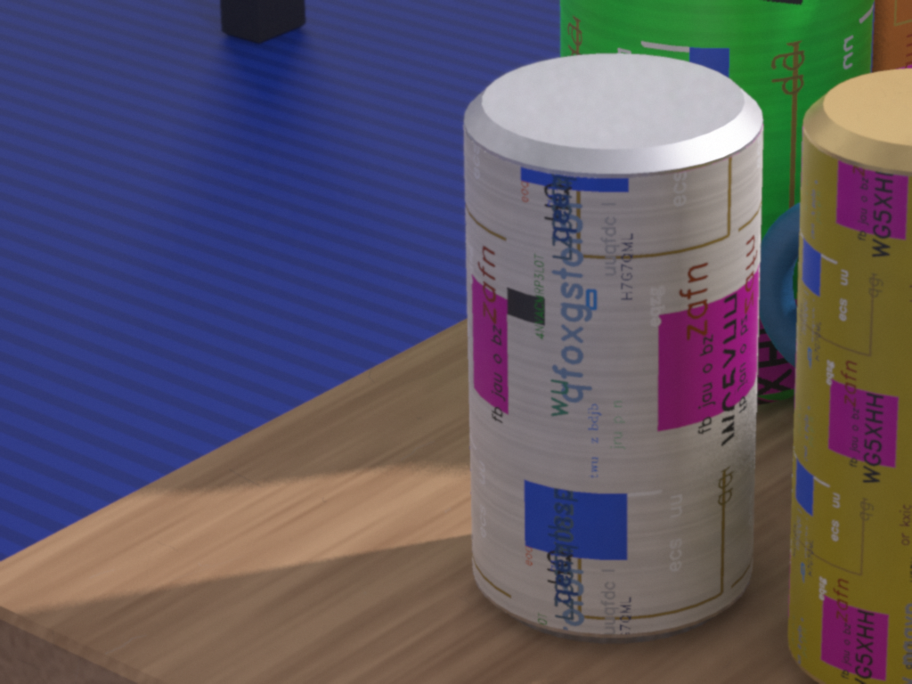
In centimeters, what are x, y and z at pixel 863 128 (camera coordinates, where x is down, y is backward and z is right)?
(-4.4, -65.4, 8.3)

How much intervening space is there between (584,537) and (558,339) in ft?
0.16

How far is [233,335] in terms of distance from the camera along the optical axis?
2.44 meters

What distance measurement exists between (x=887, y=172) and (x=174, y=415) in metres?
1.70

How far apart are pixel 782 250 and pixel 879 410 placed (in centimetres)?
13.5

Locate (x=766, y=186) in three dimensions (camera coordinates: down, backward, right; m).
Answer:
(-0.039, -0.806, 0.078)

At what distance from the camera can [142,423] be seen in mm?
2305

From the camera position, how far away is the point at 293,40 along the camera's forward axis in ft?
9.91

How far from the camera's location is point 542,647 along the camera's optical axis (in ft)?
2.40

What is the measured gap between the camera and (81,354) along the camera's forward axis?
2.41 meters

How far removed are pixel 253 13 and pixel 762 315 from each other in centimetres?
222.5

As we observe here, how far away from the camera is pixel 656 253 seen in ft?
2.25

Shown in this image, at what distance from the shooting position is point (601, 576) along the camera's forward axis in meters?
0.72

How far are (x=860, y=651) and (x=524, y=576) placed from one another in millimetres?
81

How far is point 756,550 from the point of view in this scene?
769mm

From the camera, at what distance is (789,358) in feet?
2.66

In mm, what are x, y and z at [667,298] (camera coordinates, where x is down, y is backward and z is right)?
(-9, -691, 46)

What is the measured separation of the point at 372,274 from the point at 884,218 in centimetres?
188.9

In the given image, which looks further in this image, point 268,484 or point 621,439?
point 268,484

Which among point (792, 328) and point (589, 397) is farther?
point (792, 328)
